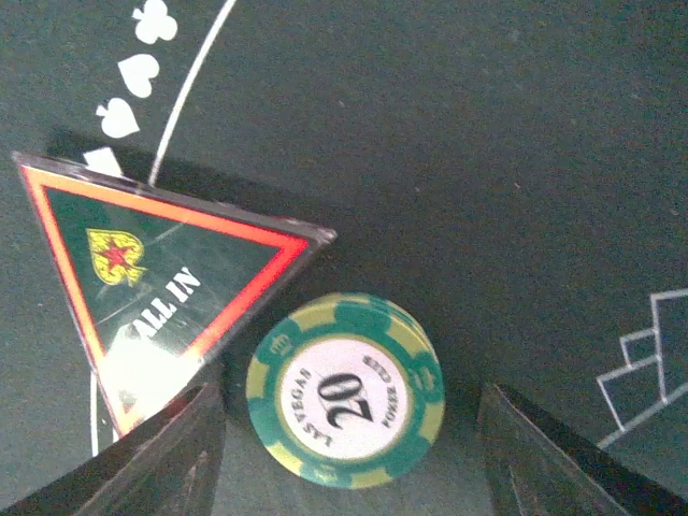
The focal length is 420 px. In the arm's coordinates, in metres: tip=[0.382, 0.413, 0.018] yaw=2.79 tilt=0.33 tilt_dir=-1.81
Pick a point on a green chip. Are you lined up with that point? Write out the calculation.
Green chip: pixel (345, 389)
Where the gripper would land: (351, 405)
Gap right in the picture ~ -0.001 m
Gap up in the picture ~ 0.009 m
Picture right, in the arm's axes = (cos(yaw), sin(yaw)) = (cos(2.79), sin(2.79)) = (-0.939, 0.344)
Picture up, in the arm's axes = (-sin(yaw), cos(yaw)) = (-0.344, -0.939)
Move = gap right * picture right + gap up * picture up = -0.001 * (-0.939, 0.344) + 0.009 * (-0.344, -0.939) = (-0.002, -0.009) m
New position = tip + move = (0.382, 0.413) + (-0.002, -0.009) = (0.380, 0.404) m
Distance to move = sqrt((-0.002)**2 + (-0.009)**2) = 0.009 m
Lined up (within 0.02 m)? 0.009 < 0.02, so yes
